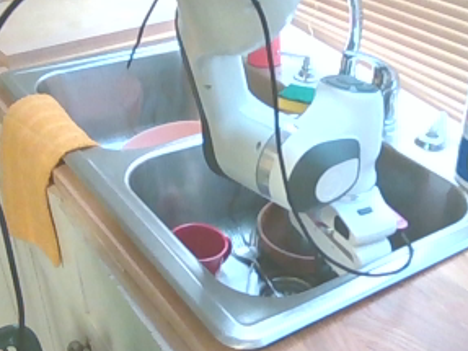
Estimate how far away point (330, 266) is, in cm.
87.2
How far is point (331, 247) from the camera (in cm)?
83.7
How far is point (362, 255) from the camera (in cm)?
76.4
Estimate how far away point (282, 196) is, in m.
0.690
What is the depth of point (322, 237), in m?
0.857
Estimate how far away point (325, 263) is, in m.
0.885
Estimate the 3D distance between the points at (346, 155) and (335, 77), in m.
0.098
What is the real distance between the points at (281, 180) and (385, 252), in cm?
17.9
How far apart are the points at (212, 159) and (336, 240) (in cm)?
19.8
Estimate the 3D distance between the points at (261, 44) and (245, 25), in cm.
3.6
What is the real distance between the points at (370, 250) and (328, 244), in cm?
8.7
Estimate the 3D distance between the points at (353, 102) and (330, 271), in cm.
26.3
